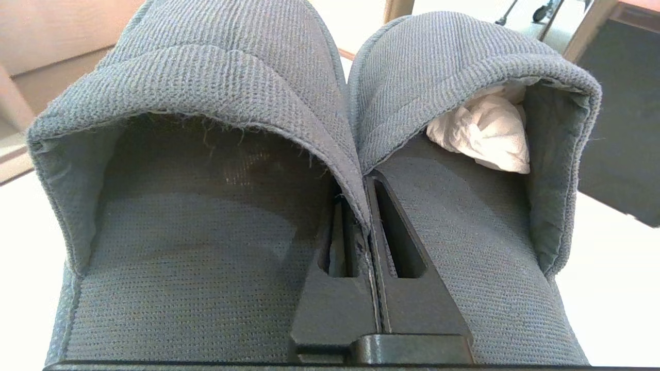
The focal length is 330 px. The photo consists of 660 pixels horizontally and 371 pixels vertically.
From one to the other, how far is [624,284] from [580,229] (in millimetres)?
163

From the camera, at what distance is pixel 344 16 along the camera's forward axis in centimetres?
152.3

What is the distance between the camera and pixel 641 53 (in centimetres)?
86.3

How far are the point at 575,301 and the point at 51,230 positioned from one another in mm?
1278

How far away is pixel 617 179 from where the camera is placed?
40.62 inches

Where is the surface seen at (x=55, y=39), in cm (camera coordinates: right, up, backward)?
(-107.9, 56.8, -128.5)

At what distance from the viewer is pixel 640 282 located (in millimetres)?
821

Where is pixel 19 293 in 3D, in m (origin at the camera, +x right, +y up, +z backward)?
(-0.660, -0.231, -0.695)

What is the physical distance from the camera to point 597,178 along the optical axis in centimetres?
107.0

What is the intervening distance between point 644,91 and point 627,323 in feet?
2.03

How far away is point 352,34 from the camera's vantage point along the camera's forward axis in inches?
60.90

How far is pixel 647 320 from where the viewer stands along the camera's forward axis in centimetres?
74.7

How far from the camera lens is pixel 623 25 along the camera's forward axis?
0.87 metres

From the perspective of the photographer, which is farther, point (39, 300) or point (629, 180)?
point (629, 180)

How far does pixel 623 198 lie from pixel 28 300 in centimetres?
162.7

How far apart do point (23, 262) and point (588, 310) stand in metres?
1.30

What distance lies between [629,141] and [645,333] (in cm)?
55.5

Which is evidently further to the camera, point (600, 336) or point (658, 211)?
point (658, 211)

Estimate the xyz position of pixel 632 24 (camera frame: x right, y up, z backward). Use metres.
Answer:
(0.799, 0.423, -0.863)

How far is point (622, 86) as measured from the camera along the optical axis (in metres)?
0.92
